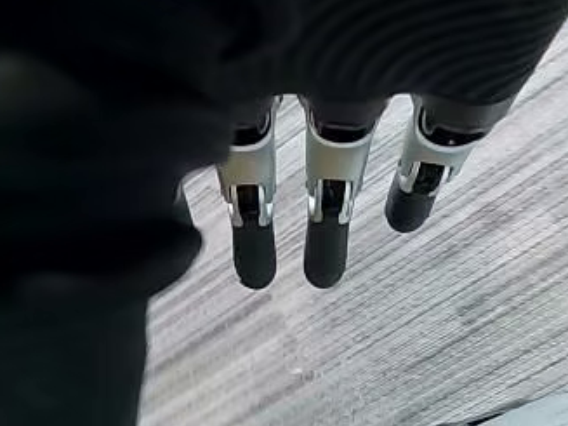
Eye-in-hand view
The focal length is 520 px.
Of the pair the point at x=376, y=61 and the point at x=551, y=343, the one farther out is the point at x=551, y=343.
The point at x=558, y=279 sits 511 millimetres from the camera.
The point at x=551, y=343 and the point at x=329, y=246 sit about 414 millimetres from each other.
